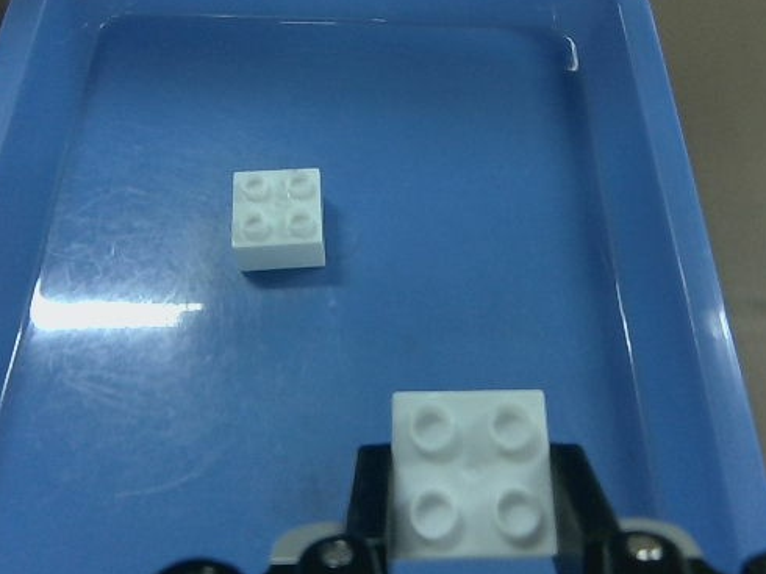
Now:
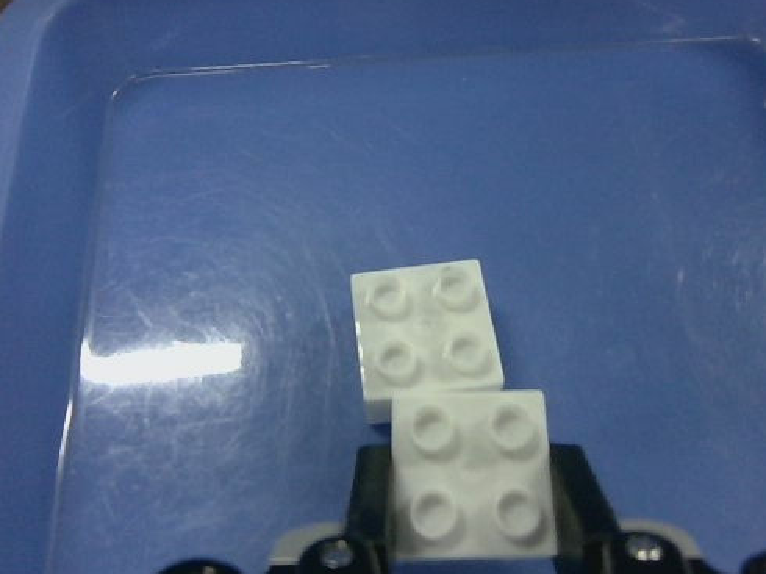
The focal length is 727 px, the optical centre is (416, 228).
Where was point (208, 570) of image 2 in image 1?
on the gripper
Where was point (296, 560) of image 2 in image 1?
on the gripper
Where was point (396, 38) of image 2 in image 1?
[304, 6]
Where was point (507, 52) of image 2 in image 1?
[384, 24]
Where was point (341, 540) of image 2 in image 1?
on the gripper
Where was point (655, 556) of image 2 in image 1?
on the gripper
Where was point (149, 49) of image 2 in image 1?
out of view
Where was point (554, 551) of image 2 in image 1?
on the gripper
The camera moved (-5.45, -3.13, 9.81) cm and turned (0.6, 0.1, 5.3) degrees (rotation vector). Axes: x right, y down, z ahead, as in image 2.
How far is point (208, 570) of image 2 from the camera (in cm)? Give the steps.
Match in image 1: it moves with the camera, so can't triangulate
Depth by eye ≈ 10.7 cm
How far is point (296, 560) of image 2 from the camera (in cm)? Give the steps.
Match in image 1: it moves with the camera, so can't triangulate
Depth by eye ≈ 11.3 cm
